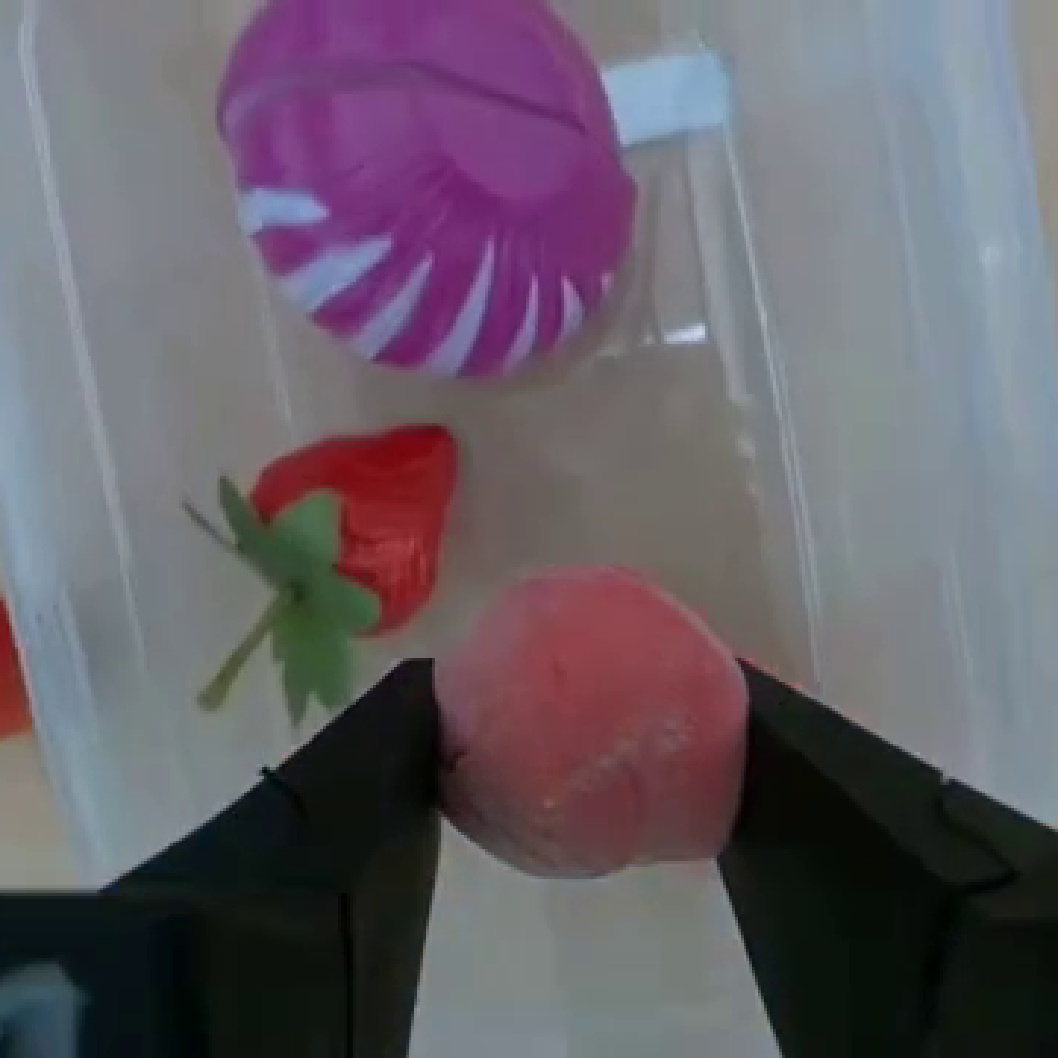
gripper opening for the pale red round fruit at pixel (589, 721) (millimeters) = 29
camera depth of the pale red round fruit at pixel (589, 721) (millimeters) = 86
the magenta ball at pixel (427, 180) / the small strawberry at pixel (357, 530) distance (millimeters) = 47
